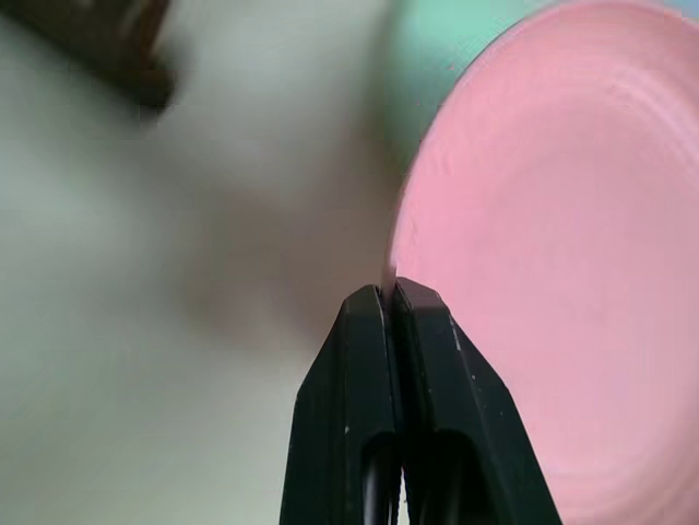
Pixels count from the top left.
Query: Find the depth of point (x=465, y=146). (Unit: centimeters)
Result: 13
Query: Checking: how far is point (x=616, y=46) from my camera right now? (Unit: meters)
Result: 0.14
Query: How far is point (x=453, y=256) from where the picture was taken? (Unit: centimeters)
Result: 12
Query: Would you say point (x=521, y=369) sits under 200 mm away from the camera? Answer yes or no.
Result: Yes.
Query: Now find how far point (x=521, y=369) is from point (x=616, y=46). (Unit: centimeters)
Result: 11
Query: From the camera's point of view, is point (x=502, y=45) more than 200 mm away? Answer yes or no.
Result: No.
